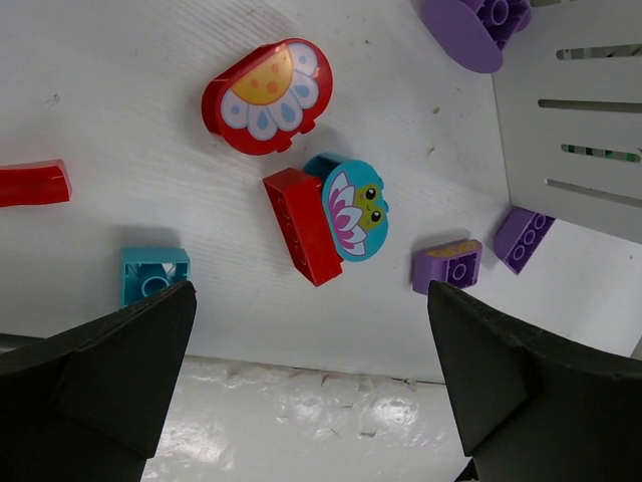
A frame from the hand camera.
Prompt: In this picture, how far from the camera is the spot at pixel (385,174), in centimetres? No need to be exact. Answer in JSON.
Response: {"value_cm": 27}

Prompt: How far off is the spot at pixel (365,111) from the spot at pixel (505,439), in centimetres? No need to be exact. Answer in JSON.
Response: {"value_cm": 20}

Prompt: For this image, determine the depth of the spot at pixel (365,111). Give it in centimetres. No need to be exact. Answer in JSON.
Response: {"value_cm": 24}

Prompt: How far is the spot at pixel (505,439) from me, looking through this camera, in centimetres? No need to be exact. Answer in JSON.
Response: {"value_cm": 9}

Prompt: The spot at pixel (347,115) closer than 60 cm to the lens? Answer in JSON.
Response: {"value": true}

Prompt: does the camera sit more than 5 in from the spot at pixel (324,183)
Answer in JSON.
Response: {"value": true}

